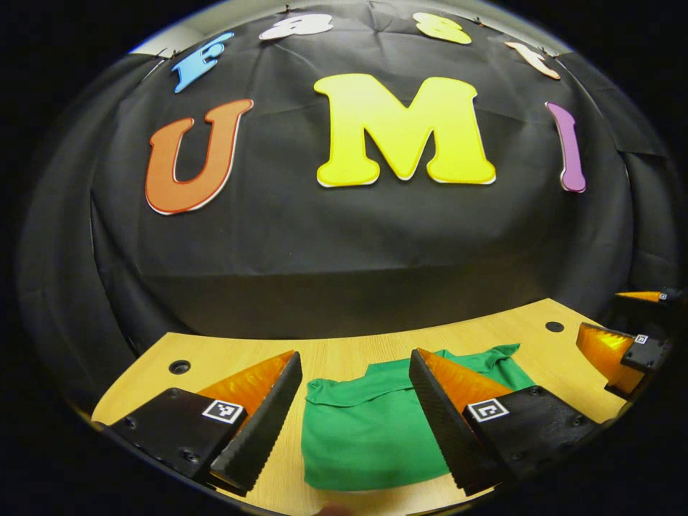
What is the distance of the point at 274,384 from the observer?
96 mm

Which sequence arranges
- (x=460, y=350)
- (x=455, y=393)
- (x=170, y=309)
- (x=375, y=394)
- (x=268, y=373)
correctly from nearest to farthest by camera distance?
(x=455, y=393), (x=268, y=373), (x=375, y=394), (x=460, y=350), (x=170, y=309)

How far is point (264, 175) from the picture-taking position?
1.210 feet

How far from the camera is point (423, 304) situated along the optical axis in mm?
402

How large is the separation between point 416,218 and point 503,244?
19.4 cm

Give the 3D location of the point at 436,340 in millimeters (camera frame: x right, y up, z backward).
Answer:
(173, -178, -383)

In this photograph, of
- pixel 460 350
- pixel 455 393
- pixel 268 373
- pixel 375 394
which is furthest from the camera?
pixel 460 350

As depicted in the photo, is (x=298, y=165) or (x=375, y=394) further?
(x=298, y=165)

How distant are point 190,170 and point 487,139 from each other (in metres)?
0.609

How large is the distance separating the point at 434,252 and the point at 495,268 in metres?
0.150

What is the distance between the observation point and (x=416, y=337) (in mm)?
404

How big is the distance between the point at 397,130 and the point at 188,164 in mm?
429

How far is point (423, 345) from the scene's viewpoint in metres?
0.373

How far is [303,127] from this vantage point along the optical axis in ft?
1.177

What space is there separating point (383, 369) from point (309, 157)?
0.422 m

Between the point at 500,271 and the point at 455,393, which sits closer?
the point at 455,393

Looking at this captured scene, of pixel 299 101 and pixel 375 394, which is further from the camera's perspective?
pixel 299 101

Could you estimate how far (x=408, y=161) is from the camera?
0.348 metres

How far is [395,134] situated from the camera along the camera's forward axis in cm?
34.3

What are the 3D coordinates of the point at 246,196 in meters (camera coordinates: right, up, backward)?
(-0.176, 0.126, -0.371)

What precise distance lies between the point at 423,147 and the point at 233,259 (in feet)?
1.319

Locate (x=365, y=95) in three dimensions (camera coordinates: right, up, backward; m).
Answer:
(0.033, 0.358, -0.336)

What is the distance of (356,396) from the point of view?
0.263 m
